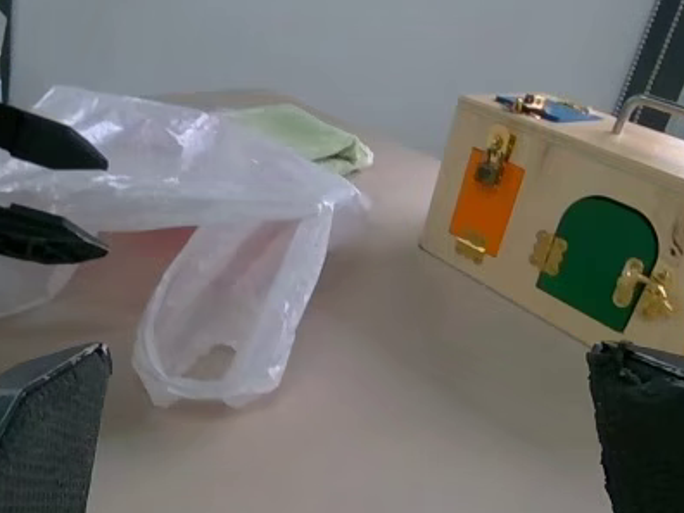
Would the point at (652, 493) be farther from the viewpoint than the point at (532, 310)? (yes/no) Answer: no
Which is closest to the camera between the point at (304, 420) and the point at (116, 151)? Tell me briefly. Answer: Should be the point at (304, 420).
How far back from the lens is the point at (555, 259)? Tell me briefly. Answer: 463 millimeters or so.
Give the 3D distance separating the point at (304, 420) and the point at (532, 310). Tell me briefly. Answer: Roughly 219 millimeters.
